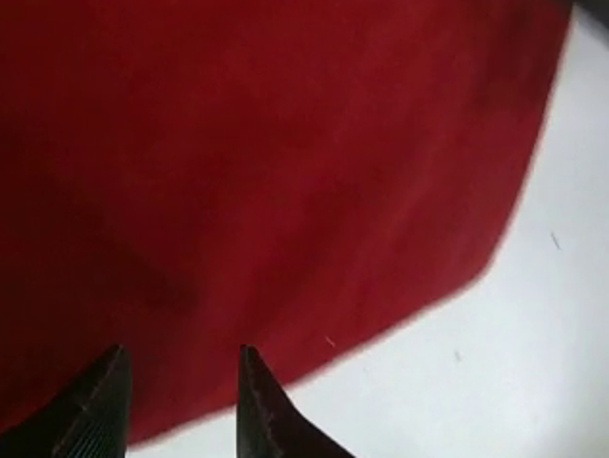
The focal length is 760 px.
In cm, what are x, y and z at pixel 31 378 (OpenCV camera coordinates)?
(-5.8, 3.2, 15.3)

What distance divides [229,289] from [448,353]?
172mm

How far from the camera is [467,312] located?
0.331 meters

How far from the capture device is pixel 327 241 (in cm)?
21.2

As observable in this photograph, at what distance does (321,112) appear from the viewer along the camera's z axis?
7.58 inches

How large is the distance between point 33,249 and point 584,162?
0.272 metres

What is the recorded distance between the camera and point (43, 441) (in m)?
0.091

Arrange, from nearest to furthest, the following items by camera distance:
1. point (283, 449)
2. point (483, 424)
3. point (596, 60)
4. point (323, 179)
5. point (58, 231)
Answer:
point (283, 449)
point (58, 231)
point (323, 179)
point (596, 60)
point (483, 424)

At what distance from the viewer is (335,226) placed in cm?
21.2

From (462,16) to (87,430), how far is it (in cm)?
16.5

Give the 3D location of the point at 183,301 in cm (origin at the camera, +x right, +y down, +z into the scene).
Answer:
(-2.9, 1.7, 17.7)

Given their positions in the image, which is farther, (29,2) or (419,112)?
(419,112)

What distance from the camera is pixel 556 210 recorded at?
35.1 cm

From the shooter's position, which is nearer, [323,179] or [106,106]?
[106,106]

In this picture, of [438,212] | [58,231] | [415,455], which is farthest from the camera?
[415,455]

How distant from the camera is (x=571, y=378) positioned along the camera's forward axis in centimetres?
46.3

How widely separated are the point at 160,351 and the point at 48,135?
0.062 meters

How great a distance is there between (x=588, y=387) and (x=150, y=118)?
42.0cm

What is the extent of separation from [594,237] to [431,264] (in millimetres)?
174

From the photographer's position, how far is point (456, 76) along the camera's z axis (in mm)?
226

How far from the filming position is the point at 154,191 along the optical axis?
0.161m

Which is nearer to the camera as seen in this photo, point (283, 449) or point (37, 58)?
point (283, 449)

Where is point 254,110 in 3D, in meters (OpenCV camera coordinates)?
(-0.012, -0.027, 0.175)
